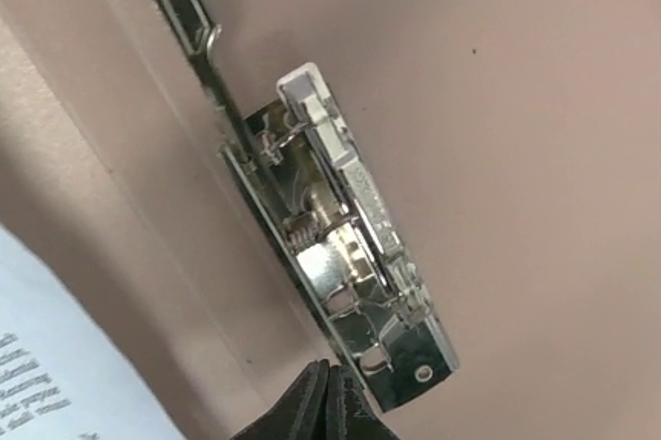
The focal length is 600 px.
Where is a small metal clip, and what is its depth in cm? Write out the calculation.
Pixel: (295, 161)
Edge pixels: (252, 207), (361, 154)
Apparent size = sqrt((361 - 252)**2 + (207 - 154)**2) = 121 px
True size ~ 3.0 cm
Distance = focal length * true size / apparent size = 600 * 3.0 / 121 = 14.9 cm
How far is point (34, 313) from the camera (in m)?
0.15
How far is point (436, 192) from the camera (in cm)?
17.3
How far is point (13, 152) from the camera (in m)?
0.14
